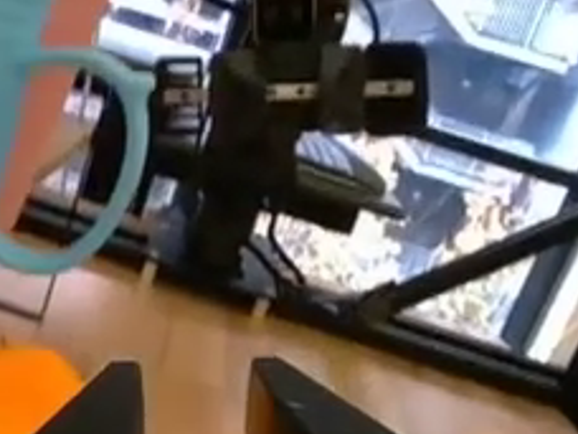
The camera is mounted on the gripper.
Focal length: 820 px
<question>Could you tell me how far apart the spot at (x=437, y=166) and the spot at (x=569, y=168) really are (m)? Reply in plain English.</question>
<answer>The straight-line distance between the spot at (x=437, y=166) and the spot at (x=569, y=168) is 0.47 m.</answer>
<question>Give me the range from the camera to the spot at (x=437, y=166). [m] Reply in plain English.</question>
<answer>Seen from the camera, the spot at (x=437, y=166) lies at a depth of 3.35 m.</answer>
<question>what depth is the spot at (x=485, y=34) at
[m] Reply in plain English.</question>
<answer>The spot at (x=485, y=34) lies at roughly 3.19 m from the camera.</answer>
